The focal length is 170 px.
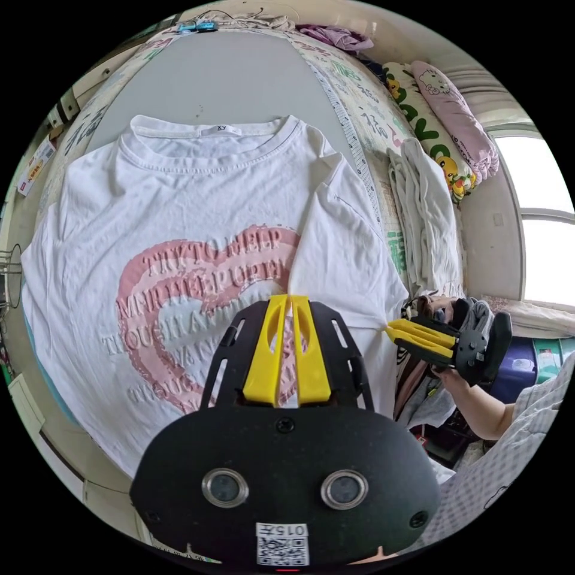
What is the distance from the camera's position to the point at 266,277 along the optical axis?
154 mm

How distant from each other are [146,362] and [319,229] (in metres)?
0.215

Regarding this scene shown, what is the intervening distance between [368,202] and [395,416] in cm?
46.0

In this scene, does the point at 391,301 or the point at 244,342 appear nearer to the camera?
the point at 244,342

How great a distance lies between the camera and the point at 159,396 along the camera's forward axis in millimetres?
114

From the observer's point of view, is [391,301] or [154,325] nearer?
[154,325]

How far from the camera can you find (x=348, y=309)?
0.668ft

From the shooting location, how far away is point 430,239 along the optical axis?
243 mm

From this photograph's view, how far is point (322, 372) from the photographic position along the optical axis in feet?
0.225

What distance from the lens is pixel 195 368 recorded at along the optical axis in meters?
0.130

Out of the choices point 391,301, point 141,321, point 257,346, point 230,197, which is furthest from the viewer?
point 391,301

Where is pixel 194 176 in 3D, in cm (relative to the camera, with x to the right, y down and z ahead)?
(-8.8, -10.8, 11.8)

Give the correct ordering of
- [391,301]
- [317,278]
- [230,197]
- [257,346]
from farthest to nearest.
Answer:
1. [391,301]
2. [317,278]
3. [230,197]
4. [257,346]

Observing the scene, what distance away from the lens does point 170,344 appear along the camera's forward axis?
120 millimetres

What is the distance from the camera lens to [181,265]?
0.122 meters

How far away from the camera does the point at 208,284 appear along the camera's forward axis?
0.437ft

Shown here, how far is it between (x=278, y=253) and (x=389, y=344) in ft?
0.774

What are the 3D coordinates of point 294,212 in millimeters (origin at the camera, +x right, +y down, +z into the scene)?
(6, -84, 162)

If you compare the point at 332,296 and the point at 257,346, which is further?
the point at 332,296

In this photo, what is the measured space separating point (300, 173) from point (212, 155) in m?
0.097

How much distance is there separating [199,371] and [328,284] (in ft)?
0.528

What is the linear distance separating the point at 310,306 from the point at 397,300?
0.212 m

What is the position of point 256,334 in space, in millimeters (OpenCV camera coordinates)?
(-18, 22, 88)
